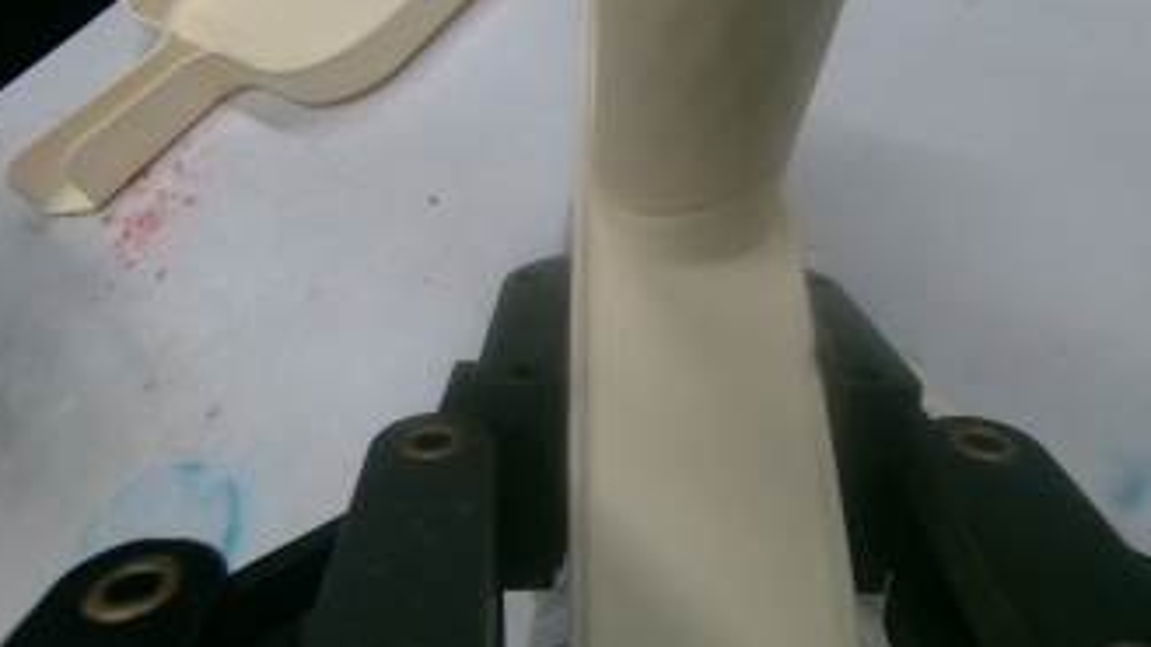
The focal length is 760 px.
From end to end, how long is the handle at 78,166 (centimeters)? End to end, the handle at 78,166 spans about 8.4 cm.
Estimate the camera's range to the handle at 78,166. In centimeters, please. The estimated depth of the handle at 78,166 from the camera is 26.6 cm.
